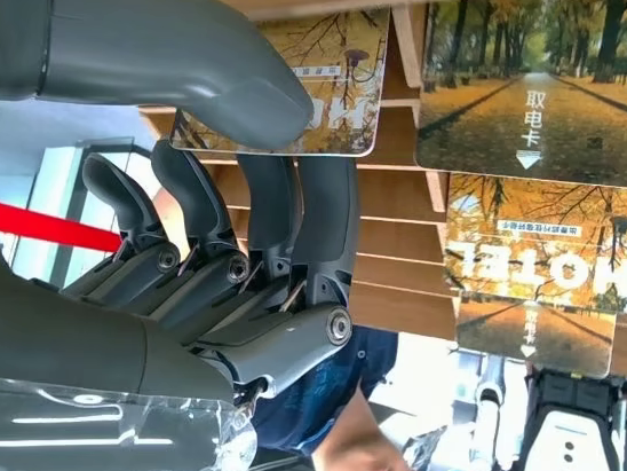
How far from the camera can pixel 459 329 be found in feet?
0.638

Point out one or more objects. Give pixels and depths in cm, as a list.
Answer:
- card [338,85]: 12.0 cm

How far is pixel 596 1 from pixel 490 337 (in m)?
0.126

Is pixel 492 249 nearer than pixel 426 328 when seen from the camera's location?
Yes

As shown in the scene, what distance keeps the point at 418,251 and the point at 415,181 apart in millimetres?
31

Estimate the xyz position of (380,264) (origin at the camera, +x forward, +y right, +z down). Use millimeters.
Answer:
(208, 28, 12)

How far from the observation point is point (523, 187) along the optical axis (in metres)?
0.142

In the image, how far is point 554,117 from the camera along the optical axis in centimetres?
10.5

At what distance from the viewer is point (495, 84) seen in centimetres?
10.8

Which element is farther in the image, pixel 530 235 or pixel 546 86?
pixel 530 235

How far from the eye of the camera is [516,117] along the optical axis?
10.8cm

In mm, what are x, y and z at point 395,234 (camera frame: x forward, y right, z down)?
(184, 30, 0)

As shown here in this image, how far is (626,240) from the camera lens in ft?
0.440

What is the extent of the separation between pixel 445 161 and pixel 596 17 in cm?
4.0

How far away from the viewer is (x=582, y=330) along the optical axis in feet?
0.578

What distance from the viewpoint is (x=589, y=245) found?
138mm

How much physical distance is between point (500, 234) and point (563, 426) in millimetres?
1961

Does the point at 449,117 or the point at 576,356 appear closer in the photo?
the point at 449,117
